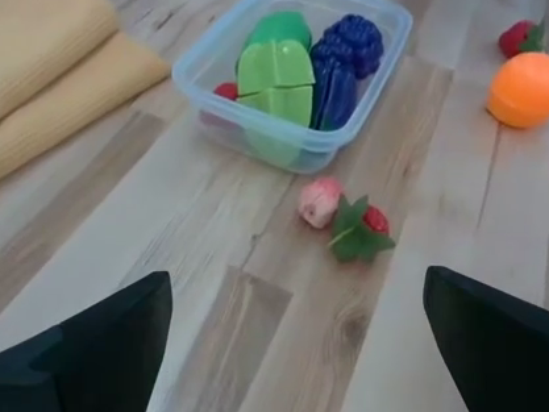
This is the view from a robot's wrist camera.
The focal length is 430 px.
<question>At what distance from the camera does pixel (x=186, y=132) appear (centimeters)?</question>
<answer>roughly 30.4 cm</answer>
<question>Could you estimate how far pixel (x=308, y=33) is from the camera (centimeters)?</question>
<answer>roughly 33.3 cm</answer>
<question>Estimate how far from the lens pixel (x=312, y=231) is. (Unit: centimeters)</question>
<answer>roughly 26.3 cm</answer>
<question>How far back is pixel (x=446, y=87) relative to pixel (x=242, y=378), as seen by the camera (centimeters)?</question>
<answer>roughly 15.8 cm</answer>
